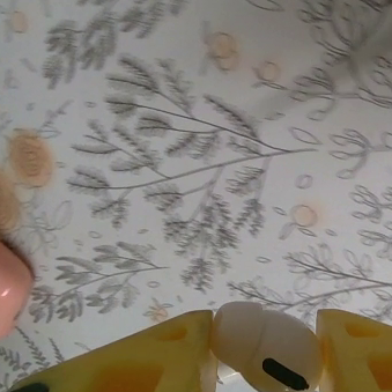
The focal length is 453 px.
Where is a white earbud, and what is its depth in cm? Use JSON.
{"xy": [260, 343], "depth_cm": 8.2}
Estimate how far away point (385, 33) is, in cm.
14.0
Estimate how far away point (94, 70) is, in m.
0.187
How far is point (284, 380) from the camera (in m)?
0.080
